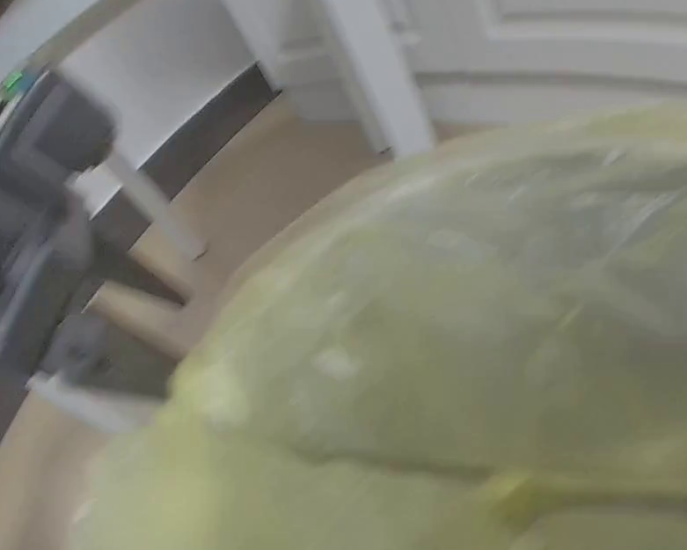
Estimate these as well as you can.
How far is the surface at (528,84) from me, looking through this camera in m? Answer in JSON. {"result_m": 0.533}
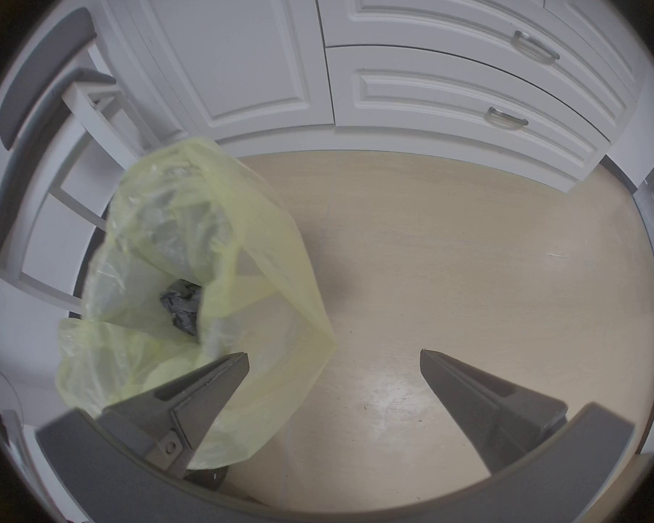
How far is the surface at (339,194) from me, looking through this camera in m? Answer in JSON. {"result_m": 0.413}
